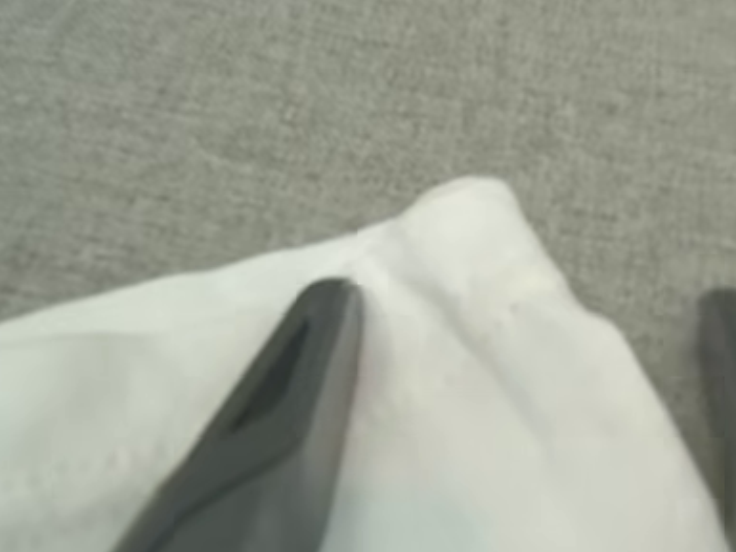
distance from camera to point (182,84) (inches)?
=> 5.3 in
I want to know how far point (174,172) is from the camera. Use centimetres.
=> 12.6 cm
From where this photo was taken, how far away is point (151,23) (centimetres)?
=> 14.3 cm
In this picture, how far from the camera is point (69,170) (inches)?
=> 5.1 in
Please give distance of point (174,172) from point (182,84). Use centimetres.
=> 1.7 cm
